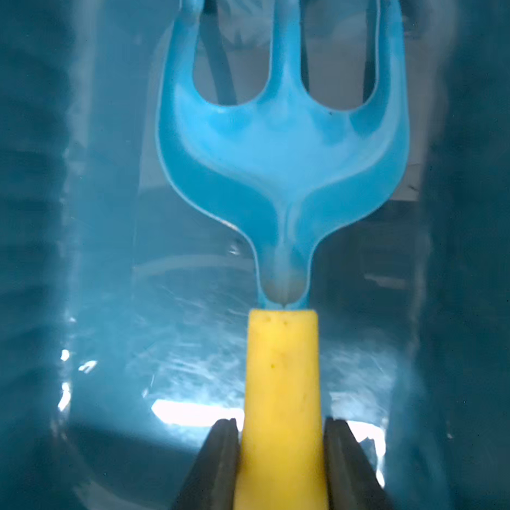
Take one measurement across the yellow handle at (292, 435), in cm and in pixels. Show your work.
Physical size ≈ 1.7 cm
Edges: (242, 435), (322, 435)
Size in the image = 322 − 242 = 80 px
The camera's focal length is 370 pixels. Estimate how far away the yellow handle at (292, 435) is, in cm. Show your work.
Distance from the camera = focal length × physical size ÷ size in the image = 370 × 1.7 ÷ 80 = 7.9 cm
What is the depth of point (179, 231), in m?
0.143
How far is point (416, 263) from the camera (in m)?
0.133
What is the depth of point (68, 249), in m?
0.144
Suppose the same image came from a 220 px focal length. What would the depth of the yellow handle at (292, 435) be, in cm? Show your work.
Distance from the camera = focal length × physical size ÷ size in the image = 220 × 1.7 ÷ 80 = 4.7 cm
